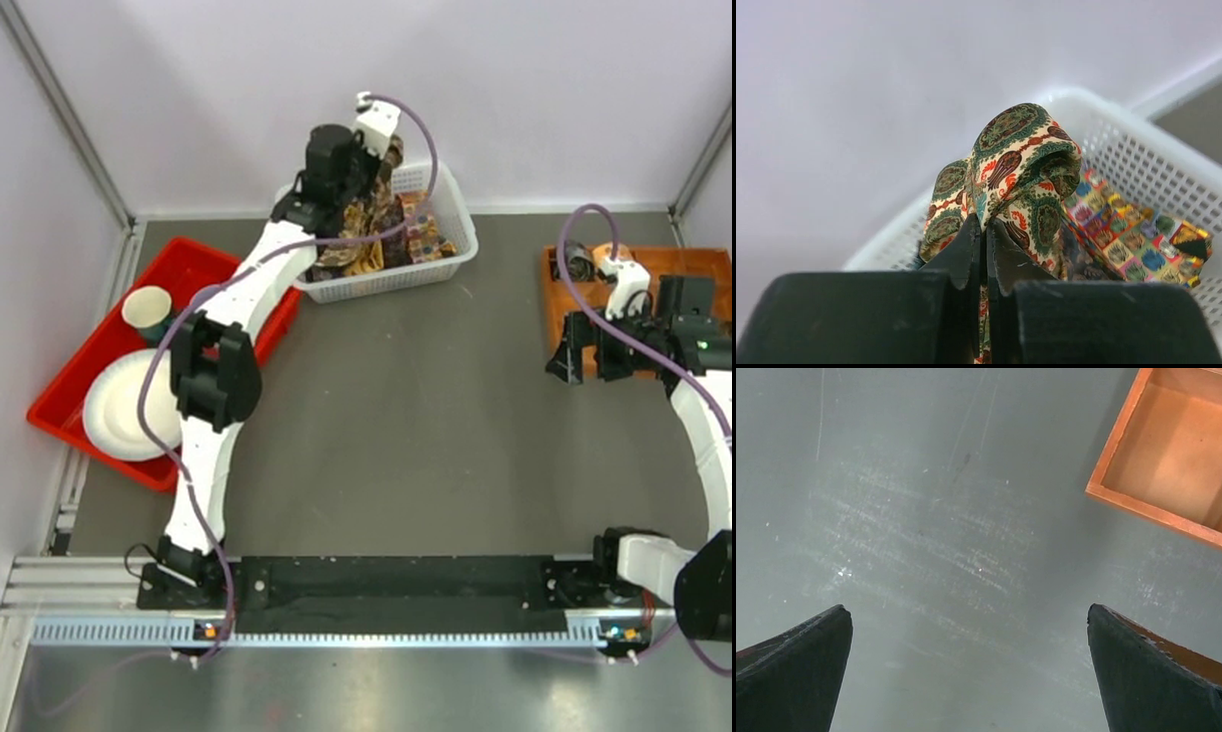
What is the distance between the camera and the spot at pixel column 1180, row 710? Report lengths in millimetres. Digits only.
83
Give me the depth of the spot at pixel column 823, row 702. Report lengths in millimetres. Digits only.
119
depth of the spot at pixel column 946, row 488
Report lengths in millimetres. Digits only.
316
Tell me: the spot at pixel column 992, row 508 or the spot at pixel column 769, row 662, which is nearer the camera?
spot at pixel column 769, row 662
